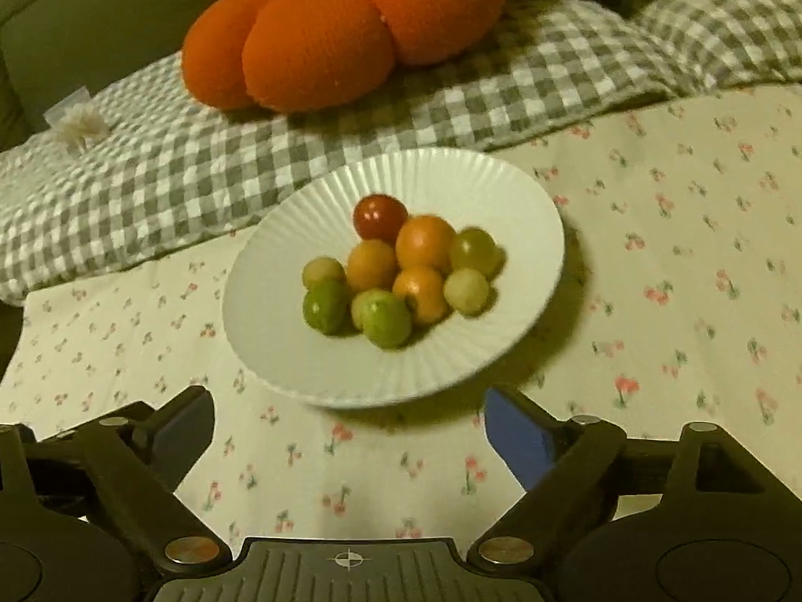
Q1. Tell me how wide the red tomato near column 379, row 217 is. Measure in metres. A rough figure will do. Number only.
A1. 0.03

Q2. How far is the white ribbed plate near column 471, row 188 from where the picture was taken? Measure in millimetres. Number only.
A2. 358

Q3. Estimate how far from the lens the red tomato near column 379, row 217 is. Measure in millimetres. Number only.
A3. 349

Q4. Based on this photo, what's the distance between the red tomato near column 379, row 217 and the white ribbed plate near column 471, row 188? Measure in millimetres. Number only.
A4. 68

